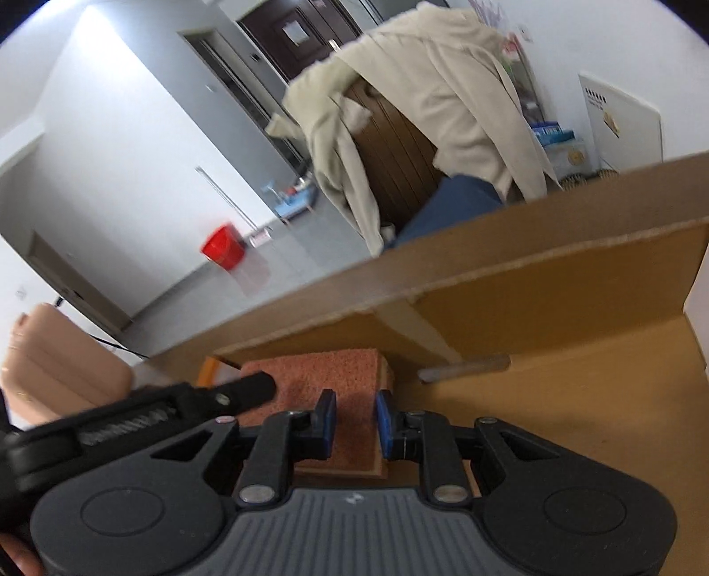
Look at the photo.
> Work out how far the spot at pixel [165, 125] is from the camera's viewpoint. Round it.
Estimated at 1.8m.
> Which one is more in the foreground, the spot at pixel [498, 136] or the spot at pixel [219, 304]?
It's the spot at pixel [498, 136].
> The spot at pixel [250, 232] vs the spot at pixel [212, 400]: how much deeper into the scene is the first? Round it.
About 2.6m further away.
> I'm wondering how far the spot at pixel [165, 125] is from the spot at pixel [250, 232]. Round it.
Looks like 1.2m.
> Tell me the distance from the camera to the spot at pixel [185, 210]. Round it.
Somewhere near 2.5m.
> I need the actual distance from the spot at pixel [498, 136] to the spot at pixel [228, 291], not the on-screen one. Round it.
Best guess: 2.3m.
> How far is the spot at pixel [212, 400] located from the spot at pixel [185, 210]? Round it.
Straight line: 2.9m.
